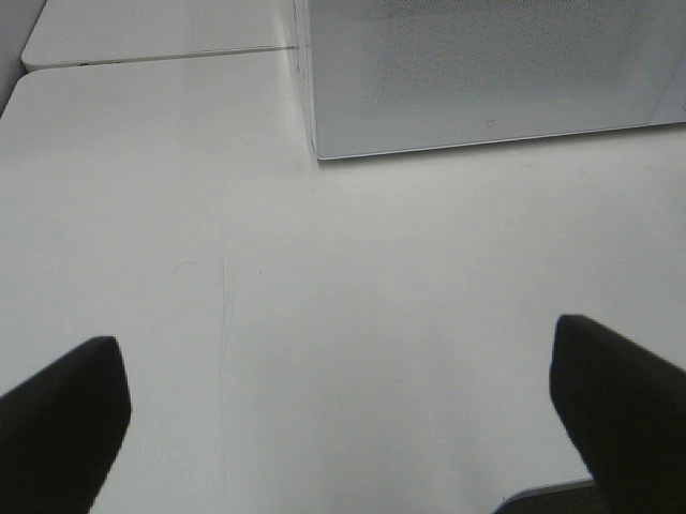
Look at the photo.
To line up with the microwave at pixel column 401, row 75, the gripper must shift right.
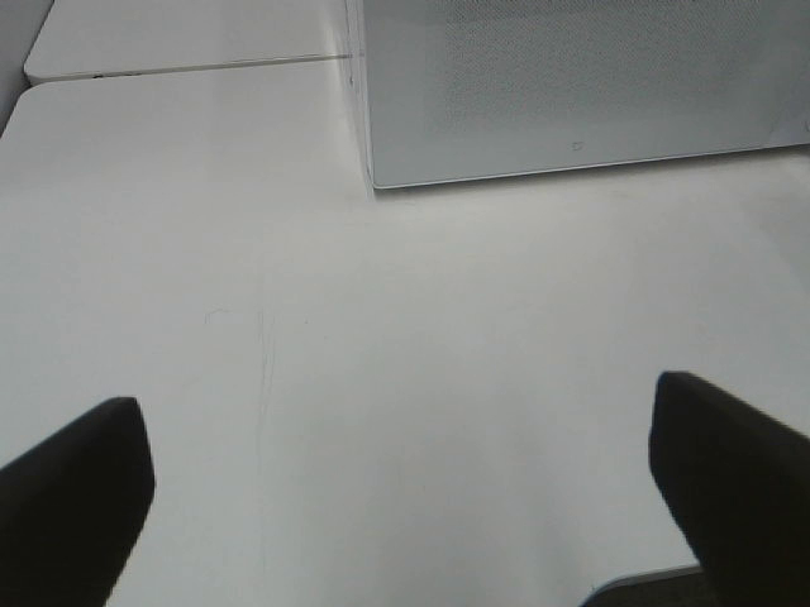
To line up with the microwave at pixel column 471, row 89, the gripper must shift right.
